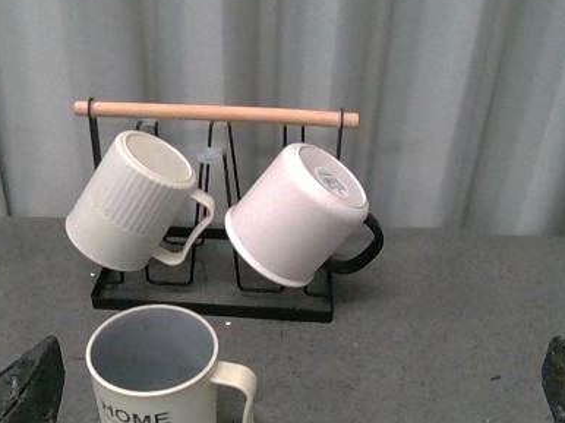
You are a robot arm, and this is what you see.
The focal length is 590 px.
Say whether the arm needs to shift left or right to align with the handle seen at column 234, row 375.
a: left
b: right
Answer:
a: left
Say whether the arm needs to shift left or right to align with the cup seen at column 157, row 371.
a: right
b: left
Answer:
b: left
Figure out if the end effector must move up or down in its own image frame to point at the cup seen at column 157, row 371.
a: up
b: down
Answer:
b: down
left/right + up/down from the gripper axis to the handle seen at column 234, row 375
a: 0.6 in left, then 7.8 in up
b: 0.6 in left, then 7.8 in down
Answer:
b: 0.6 in left, then 7.8 in down
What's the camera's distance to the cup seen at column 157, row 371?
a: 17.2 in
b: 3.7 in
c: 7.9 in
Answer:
a: 17.2 in
